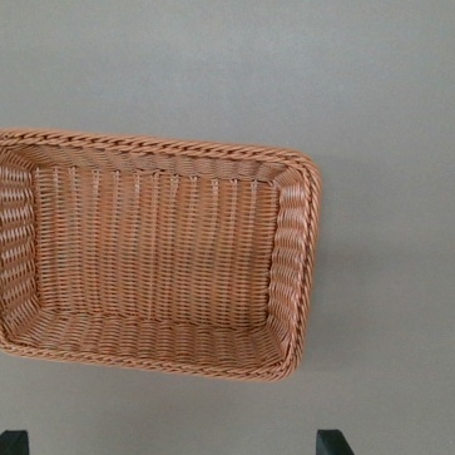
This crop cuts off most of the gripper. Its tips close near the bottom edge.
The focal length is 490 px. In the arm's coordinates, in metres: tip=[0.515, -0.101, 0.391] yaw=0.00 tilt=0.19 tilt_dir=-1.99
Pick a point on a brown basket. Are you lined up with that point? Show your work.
Brown basket: at (143, 252)
Spot straight below the gripper: (221, 222)
Gap right in the image ≈ -0.089 m
Gap up in the image ≈ -0.034 m
Image right, in the arm's axes = (cos(yaw), sin(yaw)) = (cos(0.00), sin(0.00)) = (1.000, 0.000)
Image up, in the arm's axes = (-sin(yaw), cos(yaw)) = (0.000, 1.000)
Move = gap right × image right + gap up × image up = -0.089 × (1.000, 0.000) + (-0.034) × (0.000, 1.000) = (-0.089, -0.034) m
Target = tip + move = (0.515, -0.101) + (-0.089, -0.034) = (0.426, -0.135) m
Distance to move = √((-0.089)² + (-0.034)²) = 0.095 m
Lined up (within 0.02 m)? 0.095 ≥ 0.02, so no
